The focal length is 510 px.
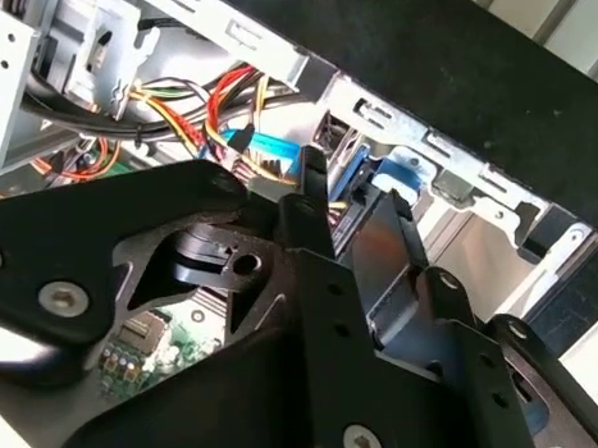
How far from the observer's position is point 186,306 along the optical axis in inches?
15.37

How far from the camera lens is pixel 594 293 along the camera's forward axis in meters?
0.165

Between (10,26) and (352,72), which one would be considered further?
(10,26)

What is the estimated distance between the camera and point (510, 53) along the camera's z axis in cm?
14.2

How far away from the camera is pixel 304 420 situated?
0.066 metres

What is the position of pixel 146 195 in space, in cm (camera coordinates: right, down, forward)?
(-2.9, -0.5, 9.6)

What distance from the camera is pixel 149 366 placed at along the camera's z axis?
0.419m

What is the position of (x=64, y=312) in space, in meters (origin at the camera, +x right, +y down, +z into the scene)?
(-0.031, 0.012, 0.067)

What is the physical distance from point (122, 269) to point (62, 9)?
29.9 cm

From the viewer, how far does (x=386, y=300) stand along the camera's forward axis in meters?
0.130

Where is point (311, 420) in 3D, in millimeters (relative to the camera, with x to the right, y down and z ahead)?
(2, 25, 64)

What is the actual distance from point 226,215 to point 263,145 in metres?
0.118

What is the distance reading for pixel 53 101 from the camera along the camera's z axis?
0.256 metres

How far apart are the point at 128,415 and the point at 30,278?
0.024 m

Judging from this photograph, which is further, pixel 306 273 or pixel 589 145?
pixel 589 145

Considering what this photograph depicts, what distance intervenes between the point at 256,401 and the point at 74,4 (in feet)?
1.062

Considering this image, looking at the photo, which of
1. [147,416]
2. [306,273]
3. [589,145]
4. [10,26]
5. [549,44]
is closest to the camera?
[147,416]

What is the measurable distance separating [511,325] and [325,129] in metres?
0.199

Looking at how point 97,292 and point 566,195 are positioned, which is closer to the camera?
point 97,292

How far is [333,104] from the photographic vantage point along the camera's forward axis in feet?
0.530

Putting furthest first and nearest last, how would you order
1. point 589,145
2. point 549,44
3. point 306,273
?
point 549,44 > point 589,145 > point 306,273

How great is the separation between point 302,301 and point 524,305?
12.2 cm

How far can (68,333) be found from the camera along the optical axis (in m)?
0.065
